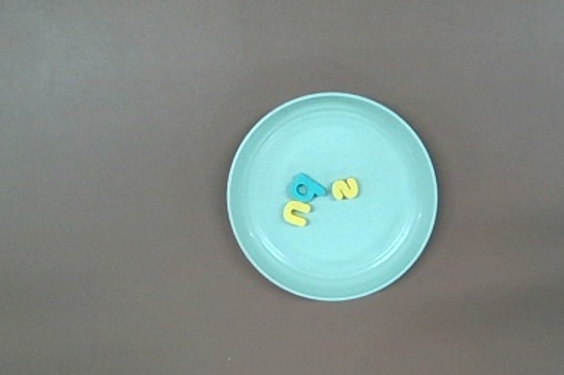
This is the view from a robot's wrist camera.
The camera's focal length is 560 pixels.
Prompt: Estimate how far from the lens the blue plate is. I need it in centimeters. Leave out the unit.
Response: 55.6

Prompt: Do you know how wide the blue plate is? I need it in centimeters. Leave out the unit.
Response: 19.8

